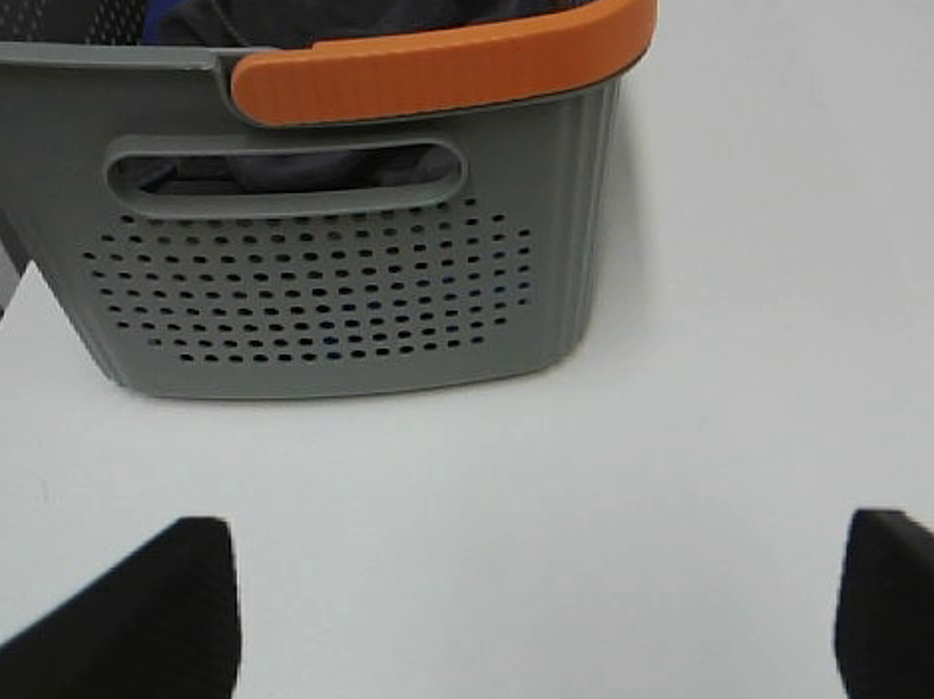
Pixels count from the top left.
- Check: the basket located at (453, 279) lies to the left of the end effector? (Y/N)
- Y
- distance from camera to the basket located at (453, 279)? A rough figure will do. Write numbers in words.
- sixteen inches
